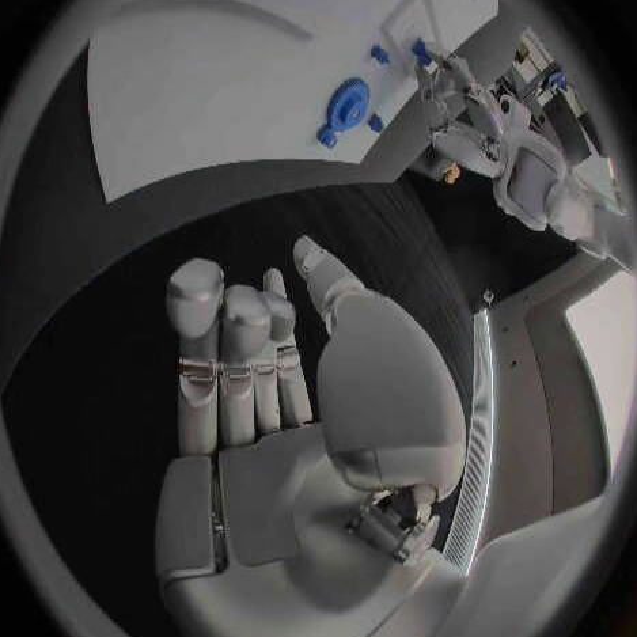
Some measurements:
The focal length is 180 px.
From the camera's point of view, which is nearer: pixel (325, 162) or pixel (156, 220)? Looks like pixel (156, 220).
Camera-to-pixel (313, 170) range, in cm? Depth: 26.5 cm.
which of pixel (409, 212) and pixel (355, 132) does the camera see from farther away That's pixel (409, 212).
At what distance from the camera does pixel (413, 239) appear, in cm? 158.2 cm from the camera.
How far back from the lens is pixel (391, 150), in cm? 36.2 cm or so.
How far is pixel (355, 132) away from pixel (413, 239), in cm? Approximately 165.4 cm.
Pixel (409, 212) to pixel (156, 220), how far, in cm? Roughly 210.3 cm.
